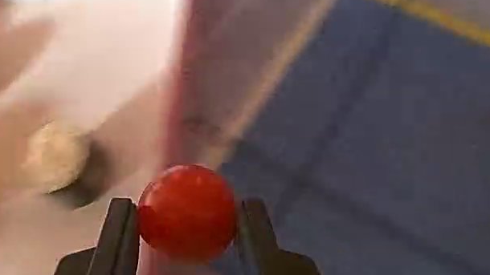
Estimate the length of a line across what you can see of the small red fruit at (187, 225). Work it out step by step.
Real span ≈ 2.5 cm
Edges: (187, 164), (187, 263)
Span in pixels = 263 − 164 = 99 px
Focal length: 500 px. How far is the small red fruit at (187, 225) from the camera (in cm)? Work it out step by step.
Depth = focal length × real span / span in pixels = 500 × 2.5 / 99 = 12.6 cm
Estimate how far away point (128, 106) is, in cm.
23.1
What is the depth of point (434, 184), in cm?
17.4
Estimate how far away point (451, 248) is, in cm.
15.8
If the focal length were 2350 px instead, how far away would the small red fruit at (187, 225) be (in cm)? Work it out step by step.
Depth = focal length × real span / span in pixels = 2350 × 2.5 / 99 = 59.3 cm
